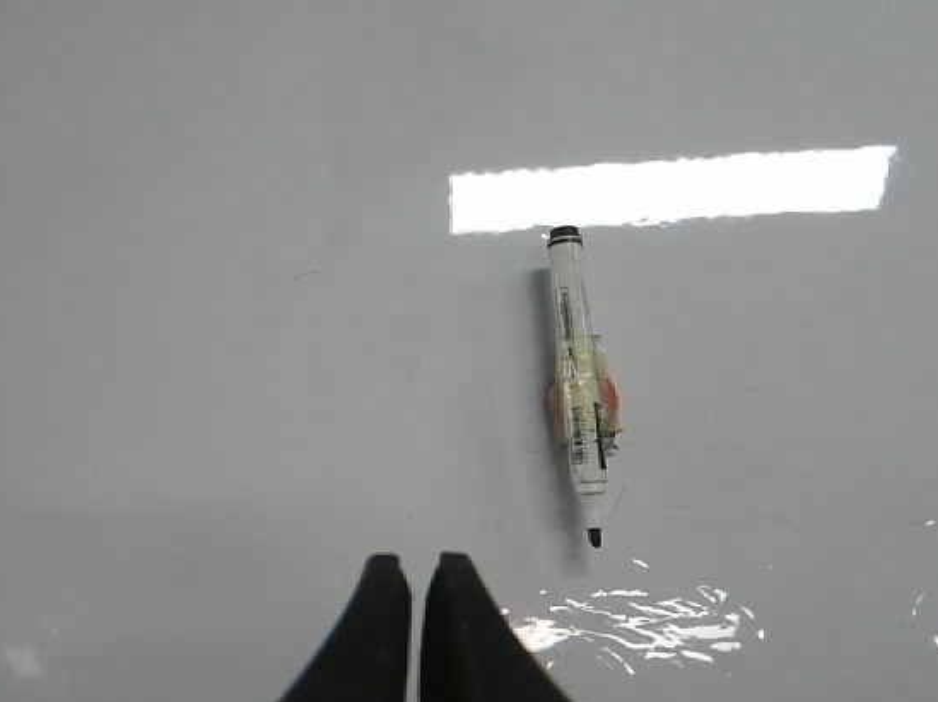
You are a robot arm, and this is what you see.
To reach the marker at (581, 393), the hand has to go right.
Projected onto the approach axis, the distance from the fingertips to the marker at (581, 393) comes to 22.9 cm.
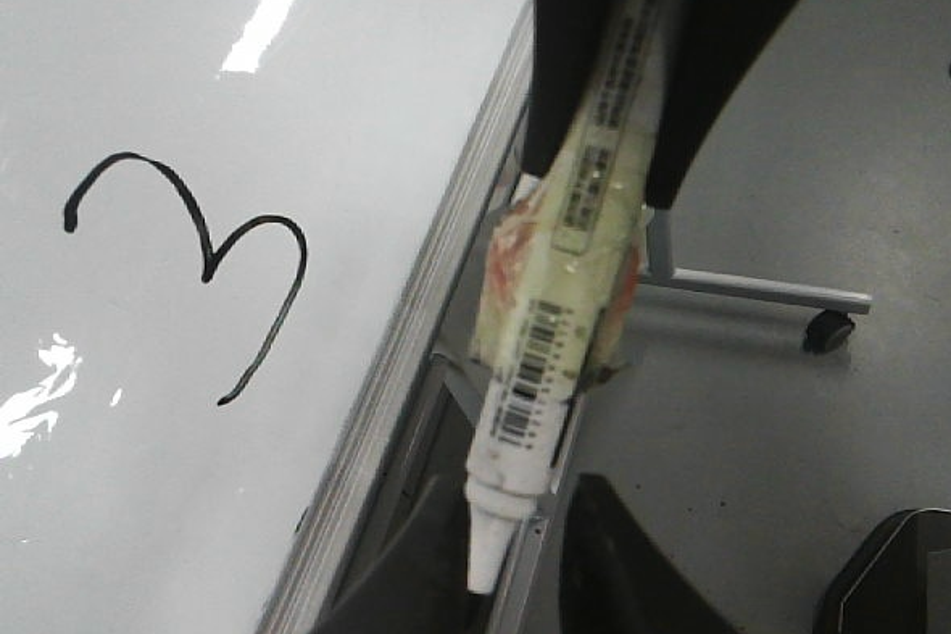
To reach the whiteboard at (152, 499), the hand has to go left.
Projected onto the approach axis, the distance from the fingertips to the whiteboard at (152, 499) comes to 11.7 cm.
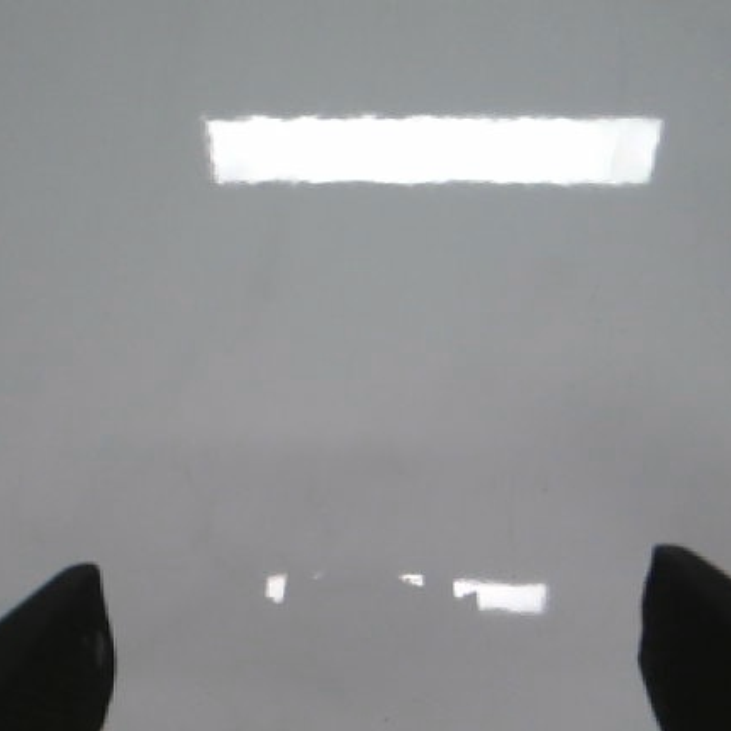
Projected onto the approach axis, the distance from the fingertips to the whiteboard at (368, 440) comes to 22.3 cm.
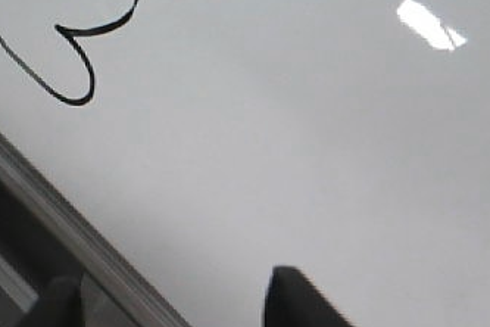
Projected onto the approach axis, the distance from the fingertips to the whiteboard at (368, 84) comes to 17.6 cm.
